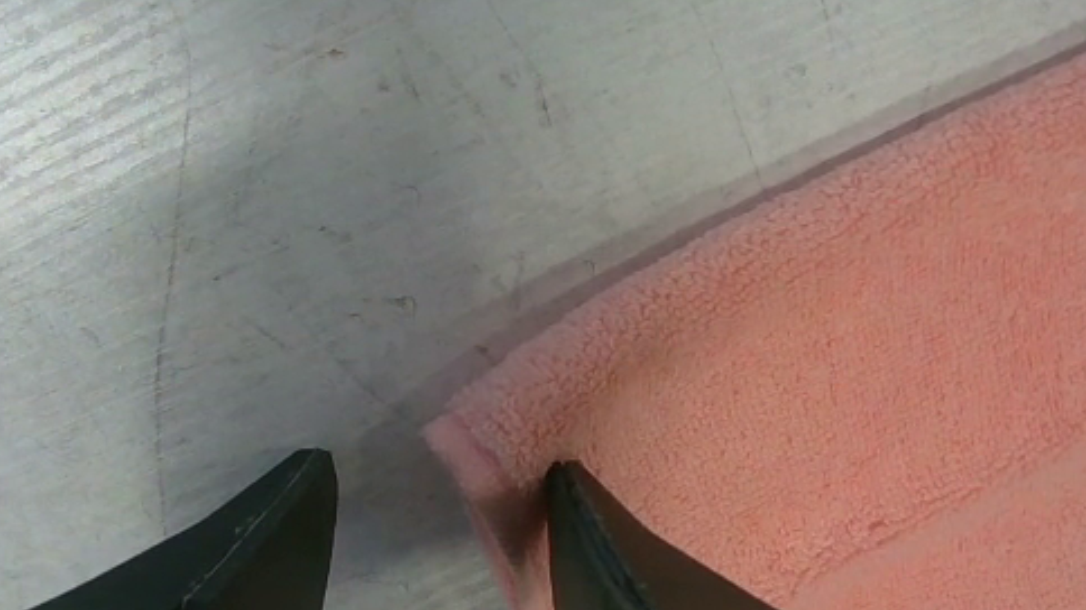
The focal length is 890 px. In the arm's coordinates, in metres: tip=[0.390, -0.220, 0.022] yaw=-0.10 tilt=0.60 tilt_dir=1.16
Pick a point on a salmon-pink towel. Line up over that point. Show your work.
Salmon-pink towel: at (898, 398)
Spot straight below the gripper: (430, 460)
Error right in the image ~ 0.090 m
Error up in the image ~ 0.006 m
Image right, in the arm's axes = (cos(yaw), sin(yaw)) = (cos(-0.10), sin(-0.10)) = (0.995, -0.100)
Image up, in the arm's axes = (-sin(yaw), cos(yaw)) = (0.100, 0.995)
Move = error right * image right + error up * image up = 0.090 * (0.995, -0.100) + 0.006 * (0.100, 0.995) = (0.090, -0.003) m
Target = tip + move = (0.390, -0.220) + (0.090, -0.003) = (0.480, -0.223) m
Length of the move = sqrt(0.090**2 + (-0.003)**2) = 0.090 m
Lined up to begin with (within 0.02 m)? 0.090 >= 0.02, so no
